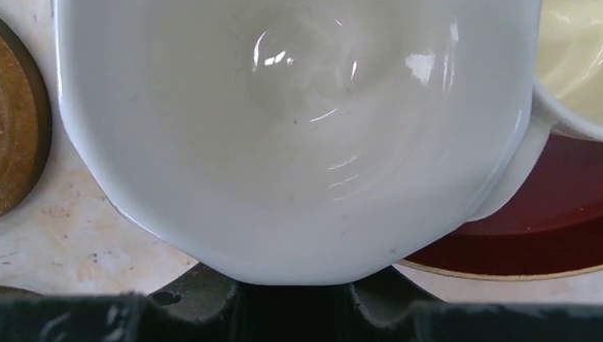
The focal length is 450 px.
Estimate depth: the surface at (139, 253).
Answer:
Its depth is about 21.2 cm.
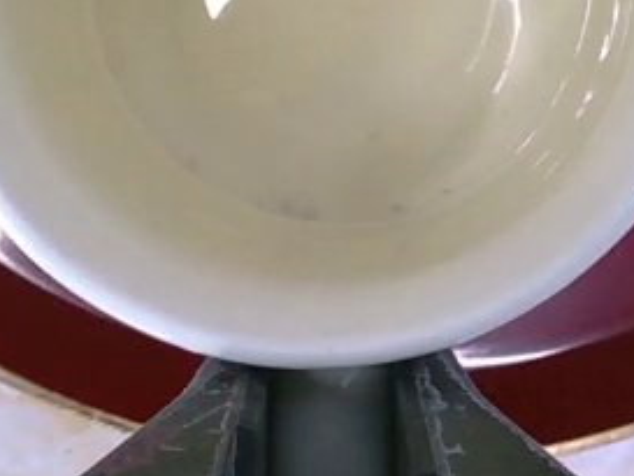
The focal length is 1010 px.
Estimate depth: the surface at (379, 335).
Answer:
Its depth is about 11.3 cm.
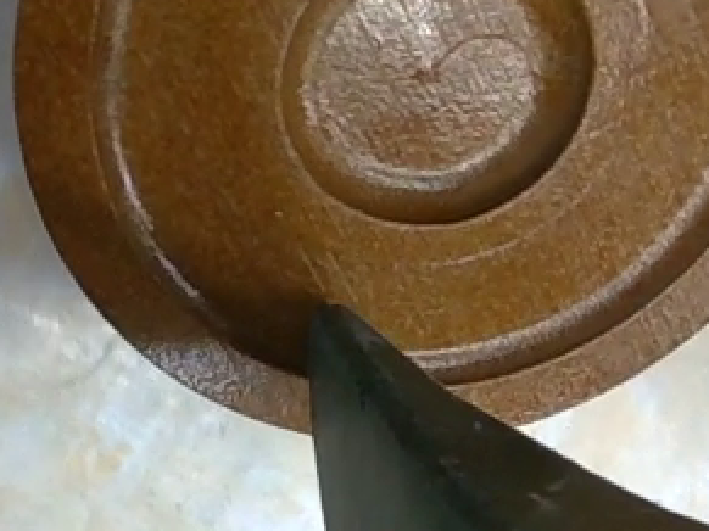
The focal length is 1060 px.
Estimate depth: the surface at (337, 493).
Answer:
Its depth is about 12.9 cm.
